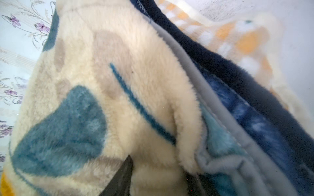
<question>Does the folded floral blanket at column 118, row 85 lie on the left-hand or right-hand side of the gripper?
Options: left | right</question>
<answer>left</answer>
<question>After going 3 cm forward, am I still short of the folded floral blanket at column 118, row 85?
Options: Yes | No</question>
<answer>No</answer>
